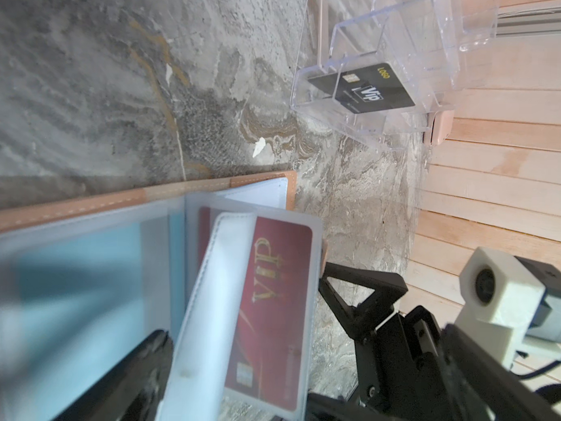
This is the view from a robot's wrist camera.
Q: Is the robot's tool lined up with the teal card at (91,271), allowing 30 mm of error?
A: No
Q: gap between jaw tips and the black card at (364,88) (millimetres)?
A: The fingertips are 153 mm from the black card at (364,88).
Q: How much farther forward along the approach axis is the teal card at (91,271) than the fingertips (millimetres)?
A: Something like 11 mm.
